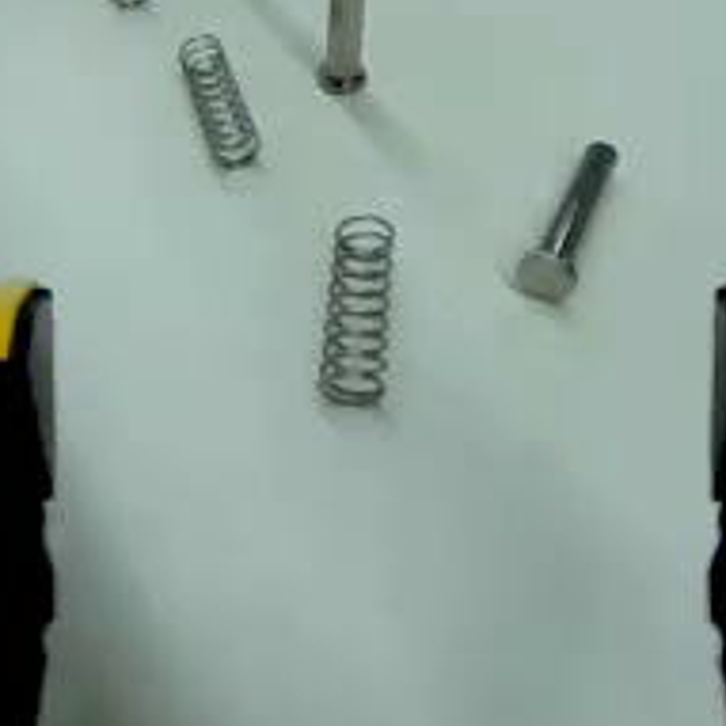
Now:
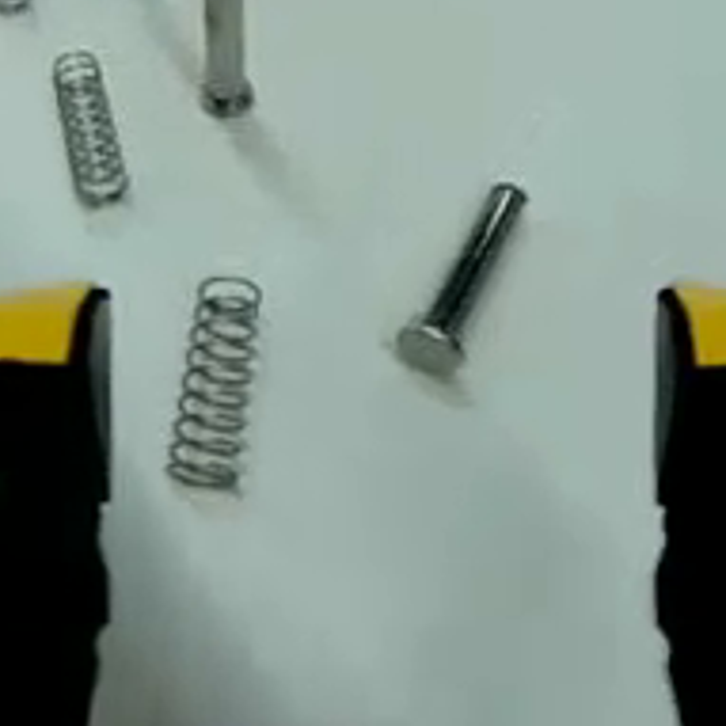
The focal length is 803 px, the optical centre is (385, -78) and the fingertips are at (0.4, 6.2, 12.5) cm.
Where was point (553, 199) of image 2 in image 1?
[636, 161]
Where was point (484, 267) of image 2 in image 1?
[587, 208]
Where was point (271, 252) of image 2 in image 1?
[394, 203]
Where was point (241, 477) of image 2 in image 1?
[383, 395]
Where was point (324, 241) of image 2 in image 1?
[440, 195]
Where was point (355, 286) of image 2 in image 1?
[474, 228]
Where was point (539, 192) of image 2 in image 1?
[624, 156]
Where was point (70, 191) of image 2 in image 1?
[203, 157]
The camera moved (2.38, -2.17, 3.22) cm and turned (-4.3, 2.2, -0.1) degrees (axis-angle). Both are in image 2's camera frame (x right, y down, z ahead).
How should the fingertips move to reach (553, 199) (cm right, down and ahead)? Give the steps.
Match in image 1: (636, 161)
Lens distortion: noticeable, but triangulation still works here
Without the rotation = (636, 161) rotated by (4.3, -2.2, 0.1) degrees = (598, 95)
Parallax in y = 95 - 199 = -104 px
Pixels from centre = 95 - (-78) = 173 px
Depth = (focal length × move down - pixels from centre × move ahead) / parallax = (803 × (-2.17) - 173 × 3.22) / (-104) = (-1742.51 - 557.06) / (-104) = -2299.57 / (-104) = 22.1 cm
Right of the camera ≈ 4.9 cm
Down from the camera ≈ 8.1 cm
Offset = (right, down, depth) - fingertips = (4.9, 8.1, 22.1) - (0.4, 6.2, 12.5) = (4.5, 1.9, 9.6) cm
Between the fingers? no
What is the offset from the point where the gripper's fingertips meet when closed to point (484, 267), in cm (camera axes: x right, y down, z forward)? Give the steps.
Match in image 1: (587, 208)
Lens distortion: noticeable, but triangulation still works here
Without the rotation = (587, 208) rotated by (4.3, -2.2, 0.1) degrees = (550, 140)
Parallax in y = 140 - 267 = -127 px
Pixels from centre = 140 - (-78) = 218 px
Depth = (focal length × move down - pixels from centre × move ahead) / parallax = (803 × (-2.17) - 218 × 3.22) / (-127) = (-1742.51 - 701.96) / (-127) = -2444.47 / (-127) = 19.2 cm
Right of the camera ≈ 2.6 cm
Down from the camera ≈ 8.9 cm
Offset = (right, down, depth) - fingertips = (2.6, 8.9, 19.2) - (0.4, 6.2, 12.5) = (2.2, 2.7, 6.7) cm
Between the fingers? no
